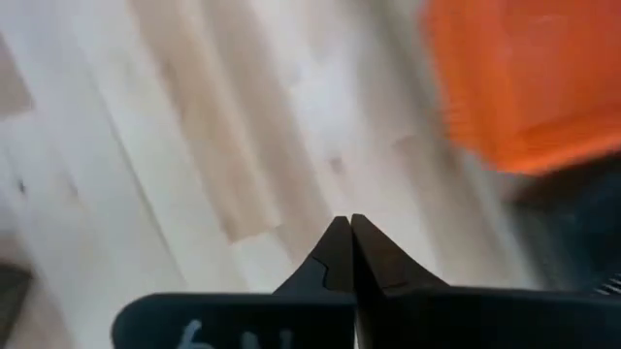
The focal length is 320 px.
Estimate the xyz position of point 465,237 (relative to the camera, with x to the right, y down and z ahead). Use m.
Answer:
(0.130, 0.052, 0.271)

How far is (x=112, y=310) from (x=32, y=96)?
0.557 ft

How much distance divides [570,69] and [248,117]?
253 mm

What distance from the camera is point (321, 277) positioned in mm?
64

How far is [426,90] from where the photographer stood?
254 mm

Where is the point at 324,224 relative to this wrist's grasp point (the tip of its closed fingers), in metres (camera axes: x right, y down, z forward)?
(-0.003, 0.020, 0.147)

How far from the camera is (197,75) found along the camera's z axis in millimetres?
234

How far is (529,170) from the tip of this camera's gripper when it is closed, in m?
0.120

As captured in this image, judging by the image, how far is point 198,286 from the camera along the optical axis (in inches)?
9.85

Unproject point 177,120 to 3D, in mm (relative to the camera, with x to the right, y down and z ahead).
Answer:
(-104, -42, 236)

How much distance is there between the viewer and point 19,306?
0.752ft

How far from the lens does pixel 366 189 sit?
0.844ft

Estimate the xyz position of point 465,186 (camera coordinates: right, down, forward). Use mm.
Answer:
(128, 8, 266)

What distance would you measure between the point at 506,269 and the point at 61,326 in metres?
0.370

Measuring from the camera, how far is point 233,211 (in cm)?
24.7

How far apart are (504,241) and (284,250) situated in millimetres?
192

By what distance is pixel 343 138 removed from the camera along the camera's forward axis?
0.251 m

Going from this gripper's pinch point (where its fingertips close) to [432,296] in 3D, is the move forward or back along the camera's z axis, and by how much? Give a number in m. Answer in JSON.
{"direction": "back", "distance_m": 0.064}

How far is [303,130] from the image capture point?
0.810ft

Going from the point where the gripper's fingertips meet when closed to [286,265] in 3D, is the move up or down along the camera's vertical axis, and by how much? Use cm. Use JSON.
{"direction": "down", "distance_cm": 5.3}

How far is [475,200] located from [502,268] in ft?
0.224

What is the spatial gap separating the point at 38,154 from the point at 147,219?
0.294 ft
